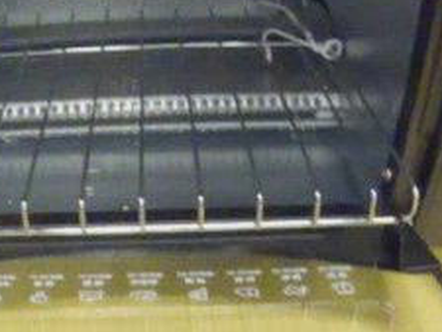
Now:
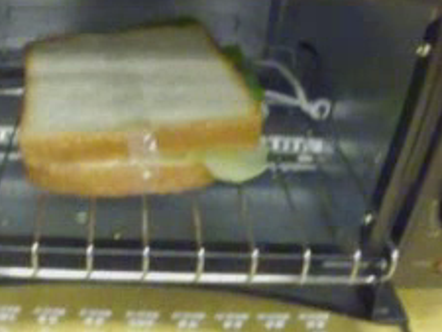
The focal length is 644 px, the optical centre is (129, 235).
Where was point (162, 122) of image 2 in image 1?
moved
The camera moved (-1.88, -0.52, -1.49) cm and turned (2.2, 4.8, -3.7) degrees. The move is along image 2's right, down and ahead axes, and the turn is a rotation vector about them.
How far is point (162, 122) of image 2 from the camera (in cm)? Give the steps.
Match in image 1: it moved, so can't triangulate
Estimated depth ≈ 24.7 cm
